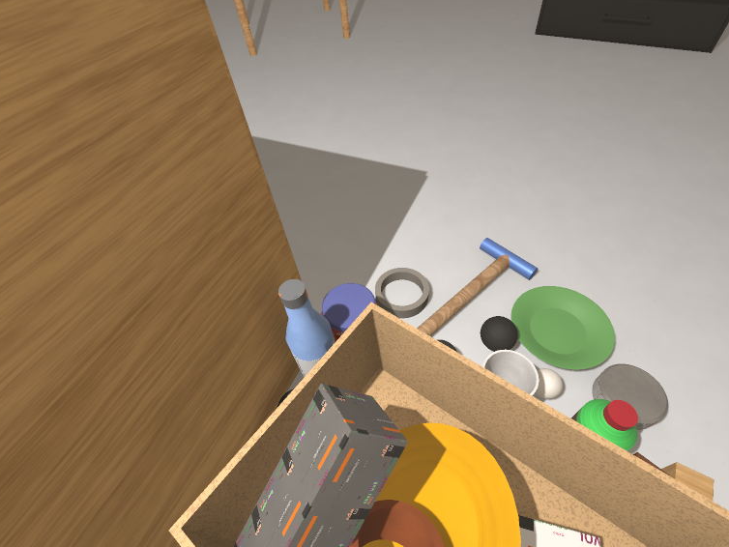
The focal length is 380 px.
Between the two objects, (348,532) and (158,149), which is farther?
(348,532)

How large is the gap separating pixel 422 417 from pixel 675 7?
1503 millimetres

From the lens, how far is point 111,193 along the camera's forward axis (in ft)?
0.836

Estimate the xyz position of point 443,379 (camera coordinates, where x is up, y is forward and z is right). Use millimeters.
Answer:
(-135, 477, 101)

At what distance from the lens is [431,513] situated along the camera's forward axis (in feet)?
1.393

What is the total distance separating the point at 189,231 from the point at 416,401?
1.305 feet

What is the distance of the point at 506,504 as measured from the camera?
0.374 m

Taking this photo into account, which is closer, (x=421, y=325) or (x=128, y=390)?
(x=128, y=390)

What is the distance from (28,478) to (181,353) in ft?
0.423

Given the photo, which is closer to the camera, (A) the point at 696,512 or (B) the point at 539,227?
(A) the point at 696,512

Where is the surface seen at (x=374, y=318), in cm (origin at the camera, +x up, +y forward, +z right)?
(-5.8, 48.5, 1.4)

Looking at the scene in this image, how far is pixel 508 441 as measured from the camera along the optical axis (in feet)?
1.567

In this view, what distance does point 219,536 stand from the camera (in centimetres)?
40.9

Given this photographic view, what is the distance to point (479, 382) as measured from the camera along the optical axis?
422 mm

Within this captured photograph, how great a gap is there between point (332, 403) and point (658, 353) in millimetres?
541

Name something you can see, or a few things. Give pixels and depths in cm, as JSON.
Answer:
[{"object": "ball", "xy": [499, 333], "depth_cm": 56.3}, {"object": "bottle", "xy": [305, 327], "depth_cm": 45.5}, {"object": "hammer", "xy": [479, 283], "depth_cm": 66.0}, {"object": "can", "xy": [632, 391], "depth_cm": 50.9}]

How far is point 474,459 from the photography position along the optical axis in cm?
42.4

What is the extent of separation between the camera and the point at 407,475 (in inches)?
18.58
